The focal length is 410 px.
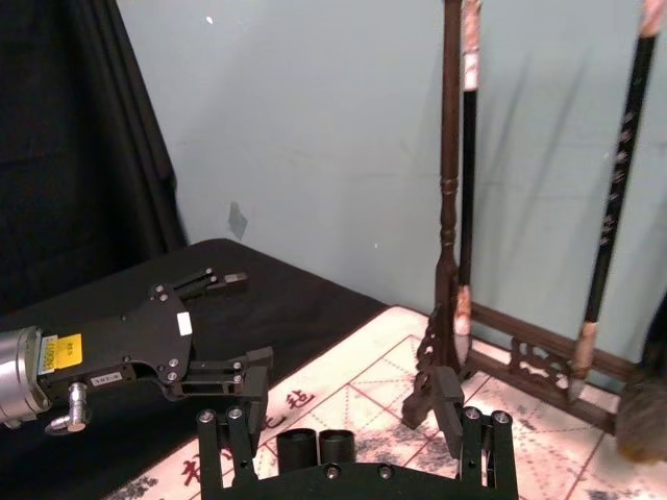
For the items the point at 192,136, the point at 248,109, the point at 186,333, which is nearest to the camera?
the point at 186,333

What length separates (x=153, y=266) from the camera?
0.73 metres

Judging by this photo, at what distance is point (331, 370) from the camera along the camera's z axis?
42.8 cm

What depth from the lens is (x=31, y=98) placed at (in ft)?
2.40

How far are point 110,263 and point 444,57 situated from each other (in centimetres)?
84.9

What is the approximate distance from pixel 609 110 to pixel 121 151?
2.673ft

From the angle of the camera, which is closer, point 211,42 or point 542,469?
point 542,469

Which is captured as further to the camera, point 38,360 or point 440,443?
point 440,443

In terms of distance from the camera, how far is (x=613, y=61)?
0.935 feet

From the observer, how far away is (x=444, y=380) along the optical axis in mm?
161

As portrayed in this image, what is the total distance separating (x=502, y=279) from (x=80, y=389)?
371 mm

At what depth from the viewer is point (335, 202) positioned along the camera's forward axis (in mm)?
550

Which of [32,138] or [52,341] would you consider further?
[32,138]

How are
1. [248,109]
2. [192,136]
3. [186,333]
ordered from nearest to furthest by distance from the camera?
[186,333], [248,109], [192,136]

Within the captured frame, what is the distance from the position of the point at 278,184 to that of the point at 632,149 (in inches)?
19.22

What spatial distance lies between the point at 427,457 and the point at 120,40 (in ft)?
2.86

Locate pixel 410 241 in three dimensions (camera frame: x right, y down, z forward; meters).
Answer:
(0.092, -0.011, 0.481)

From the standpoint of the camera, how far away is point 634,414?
0.731ft

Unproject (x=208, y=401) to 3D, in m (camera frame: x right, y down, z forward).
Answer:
(-0.121, 0.150, 0.405)

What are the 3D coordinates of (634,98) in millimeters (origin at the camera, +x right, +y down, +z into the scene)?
(141, -71, 189)

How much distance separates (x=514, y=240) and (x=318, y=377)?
0.24 metres

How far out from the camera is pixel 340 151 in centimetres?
51.0

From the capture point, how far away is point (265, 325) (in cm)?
51.8
